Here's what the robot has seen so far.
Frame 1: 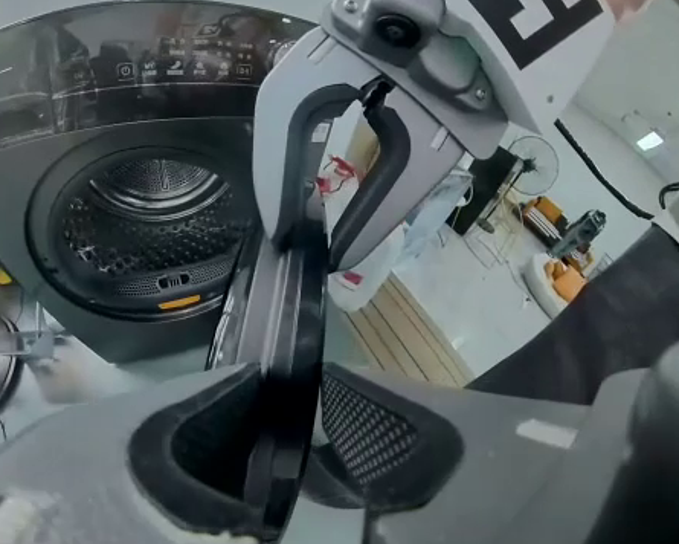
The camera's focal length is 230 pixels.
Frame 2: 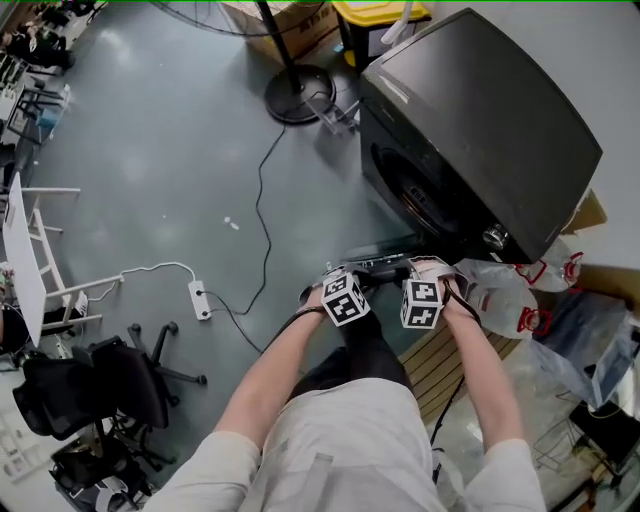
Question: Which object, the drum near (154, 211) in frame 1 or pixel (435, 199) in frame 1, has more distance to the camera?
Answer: pixel (435, 199) in frame 1

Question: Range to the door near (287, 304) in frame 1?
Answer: 11.8 cm

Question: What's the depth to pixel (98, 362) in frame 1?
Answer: 48.4 cm

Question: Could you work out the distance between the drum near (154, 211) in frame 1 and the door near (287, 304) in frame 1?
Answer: 39.8 cm

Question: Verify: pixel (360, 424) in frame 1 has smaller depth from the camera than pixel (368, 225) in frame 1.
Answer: yes

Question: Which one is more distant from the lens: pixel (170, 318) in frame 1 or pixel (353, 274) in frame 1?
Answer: pixel (353, 274) in frame 1

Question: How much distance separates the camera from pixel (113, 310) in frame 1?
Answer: 36.2 cm

